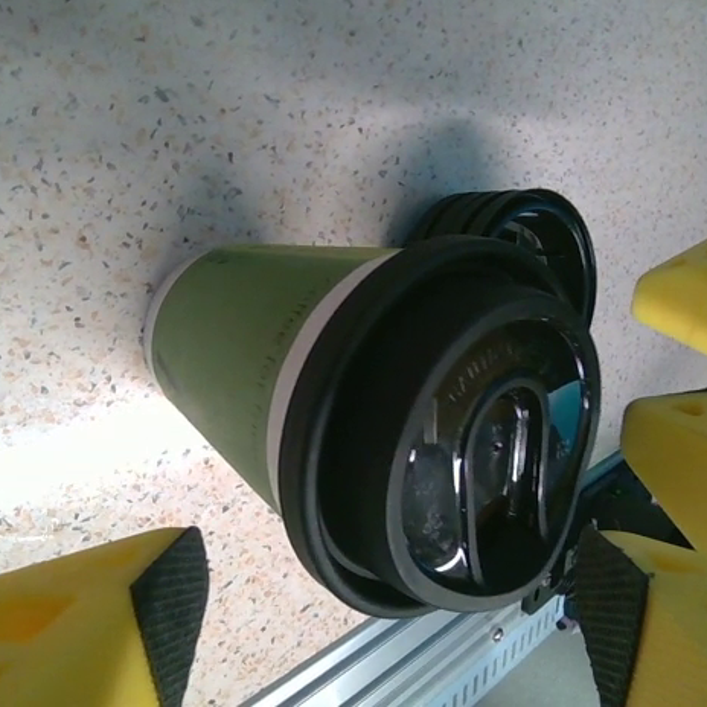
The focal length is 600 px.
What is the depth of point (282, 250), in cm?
16.9
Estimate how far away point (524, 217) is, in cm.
24.8
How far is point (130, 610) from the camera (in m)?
0.068
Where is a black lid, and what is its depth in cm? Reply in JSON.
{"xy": [428, 474], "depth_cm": 12.0}
